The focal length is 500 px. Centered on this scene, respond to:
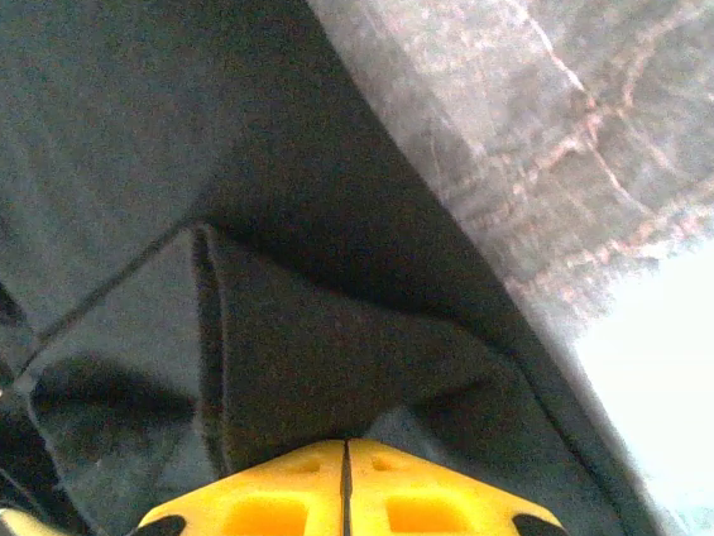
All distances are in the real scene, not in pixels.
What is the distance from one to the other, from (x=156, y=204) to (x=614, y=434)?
3.99 inches

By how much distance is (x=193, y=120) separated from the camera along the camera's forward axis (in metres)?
0.09

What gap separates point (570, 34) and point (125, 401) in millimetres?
147

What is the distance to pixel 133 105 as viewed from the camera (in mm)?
92

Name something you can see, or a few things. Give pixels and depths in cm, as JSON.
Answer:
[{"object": "t-shirt", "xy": [100, 142], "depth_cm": 9.9}]

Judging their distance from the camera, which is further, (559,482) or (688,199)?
(559,482)

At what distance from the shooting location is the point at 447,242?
0.09 meters

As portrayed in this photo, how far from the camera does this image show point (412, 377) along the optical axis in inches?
3.57

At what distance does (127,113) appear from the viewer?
0.305 ft

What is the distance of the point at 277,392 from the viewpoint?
85mm

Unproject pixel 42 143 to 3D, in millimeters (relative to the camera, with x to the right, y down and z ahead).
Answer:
(-70, -28, 107)

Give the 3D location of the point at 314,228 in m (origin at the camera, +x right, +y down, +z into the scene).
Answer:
(-0.008, -0.007, 0.092)

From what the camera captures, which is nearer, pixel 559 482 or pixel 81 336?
pixel 559 482

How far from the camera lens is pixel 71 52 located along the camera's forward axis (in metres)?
0.09

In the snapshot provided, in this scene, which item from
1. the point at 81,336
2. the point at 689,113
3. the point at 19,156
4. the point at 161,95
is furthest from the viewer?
the point at 81,336

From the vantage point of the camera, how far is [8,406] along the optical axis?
177mm

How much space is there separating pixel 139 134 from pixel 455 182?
0.199 feet
